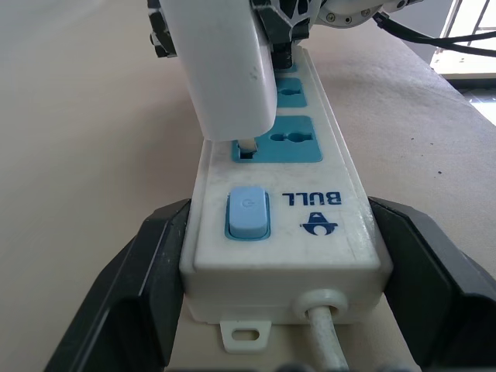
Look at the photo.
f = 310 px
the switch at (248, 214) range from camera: 3.4 inches
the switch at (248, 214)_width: 0.5 inches
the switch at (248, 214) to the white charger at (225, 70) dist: 1.6 inches
